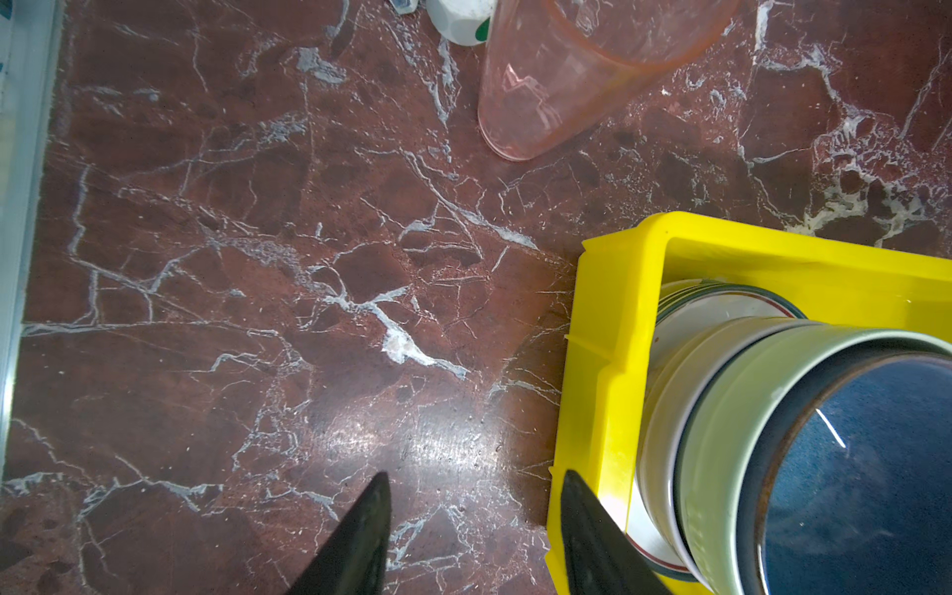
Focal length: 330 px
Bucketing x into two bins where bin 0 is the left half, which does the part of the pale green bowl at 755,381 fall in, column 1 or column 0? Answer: Column 1
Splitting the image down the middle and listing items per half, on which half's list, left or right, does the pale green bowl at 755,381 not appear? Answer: Left
